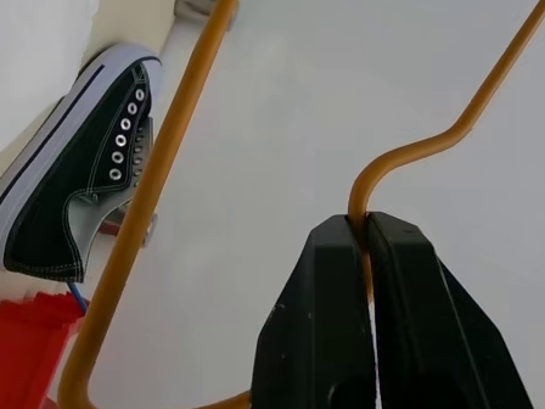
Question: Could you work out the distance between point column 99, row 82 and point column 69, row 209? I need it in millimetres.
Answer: 111

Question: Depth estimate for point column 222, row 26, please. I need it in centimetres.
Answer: 9.5

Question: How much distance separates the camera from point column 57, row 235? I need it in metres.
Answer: 0.380

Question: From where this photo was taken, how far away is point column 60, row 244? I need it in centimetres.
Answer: 37.9

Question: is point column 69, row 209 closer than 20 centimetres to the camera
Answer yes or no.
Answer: No.

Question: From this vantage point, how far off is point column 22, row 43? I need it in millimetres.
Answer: 286

